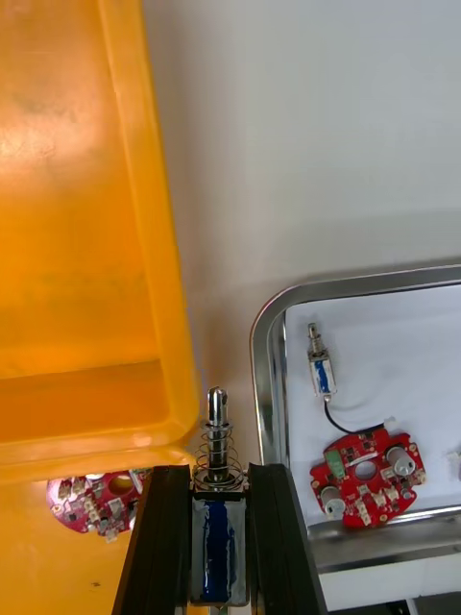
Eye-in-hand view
gripper opening for the circuit board at (378, 494)	9.1 centimetres
the yellow plastic bin at (95, 342) distance from the metal tray at (431, 532)	32.2 centimetres
the yellow plastic bin camera range	26.0 centimetres
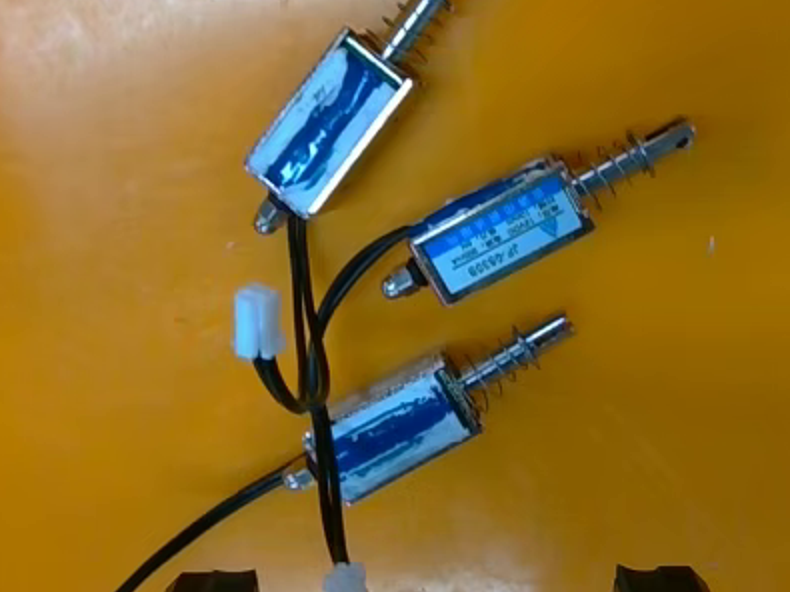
the white plug at (257, 315) camera range	15.2 centimetres
